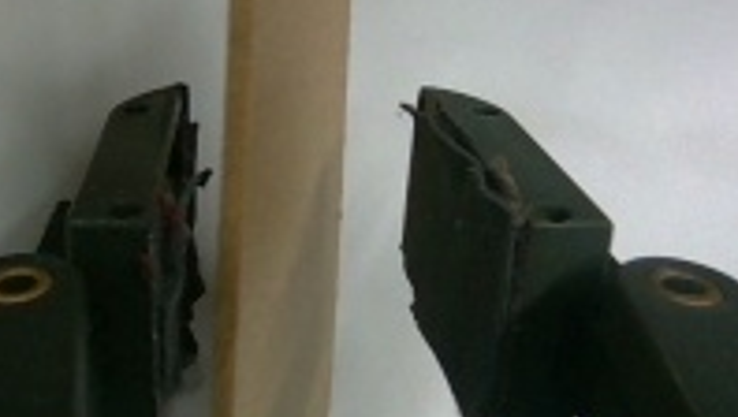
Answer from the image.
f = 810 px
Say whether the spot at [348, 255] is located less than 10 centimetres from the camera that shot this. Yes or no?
No.
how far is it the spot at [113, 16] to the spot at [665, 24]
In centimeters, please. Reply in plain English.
Going straight from the spot at [113, 16] to the spot at [665, 24] covers 12.7 centimetres.
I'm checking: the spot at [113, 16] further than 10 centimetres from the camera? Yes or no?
Yes.
